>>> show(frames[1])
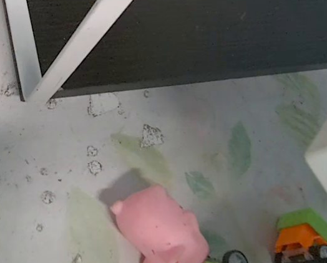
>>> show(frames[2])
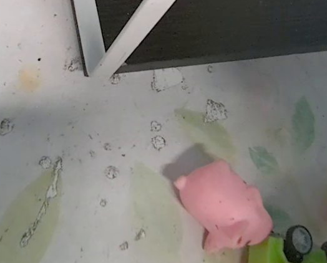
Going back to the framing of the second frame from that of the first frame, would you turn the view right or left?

left

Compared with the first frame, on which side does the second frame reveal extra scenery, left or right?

left

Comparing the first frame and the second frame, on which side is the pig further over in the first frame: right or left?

left

